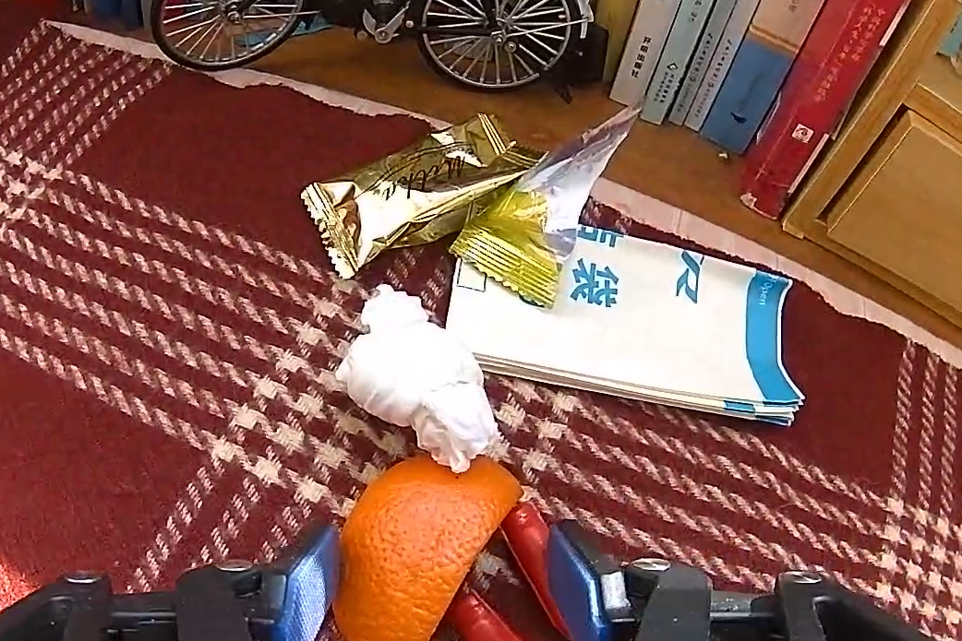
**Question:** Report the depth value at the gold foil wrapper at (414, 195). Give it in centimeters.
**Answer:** 21.3 cm

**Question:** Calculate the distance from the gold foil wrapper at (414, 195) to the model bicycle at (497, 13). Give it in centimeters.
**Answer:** 10.4 cm

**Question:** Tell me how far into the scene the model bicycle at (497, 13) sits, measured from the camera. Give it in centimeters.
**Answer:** 25.5 cm

